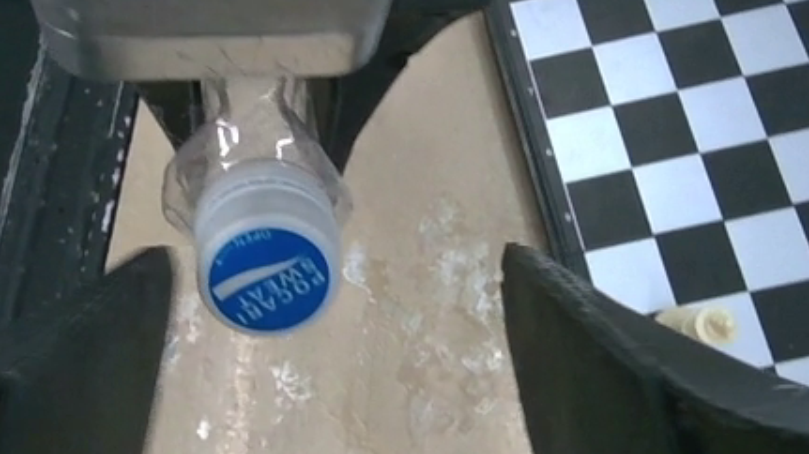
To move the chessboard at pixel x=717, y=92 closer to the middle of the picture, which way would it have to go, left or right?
left
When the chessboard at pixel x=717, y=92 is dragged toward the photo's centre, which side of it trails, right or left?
right
